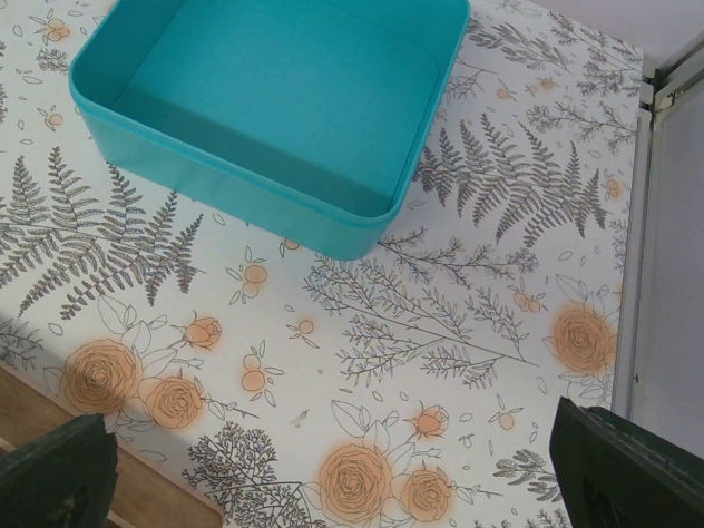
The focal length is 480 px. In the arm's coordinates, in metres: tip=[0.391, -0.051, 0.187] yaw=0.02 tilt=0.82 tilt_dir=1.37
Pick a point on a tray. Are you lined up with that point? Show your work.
Tray: at (257, 100)
Going straight down, the gripper lands at: (274, 443)
Error right in the picture ≈ -0.022 m
Error up in the picture ≈ 0.213 m
Picture right, in the arm's axes = (cos(yaw), sin(yaw)) = (cos(0.02), sin(0.02)) = (1.000, 0.020)
Picture up, in the arm's axes = (-sin(yaw), cos(yaw)) = (-0.020, 1.000)
Move = error right × picture right + error up × picture up = -0.022 × (1.000, 0.020) + 0.213 × (-0.020, 1.000) = (-0.026, 0.213) m
Target = tip + move = (0.391, -0.051) + (-0.026, 0.213) = (0.365, 0.162) m
Distance to move = √((-0.026)² + 0.213²) = 0.215 m
Lined up (within 0.02 m)? 0.215 ≥ 0.02, so no
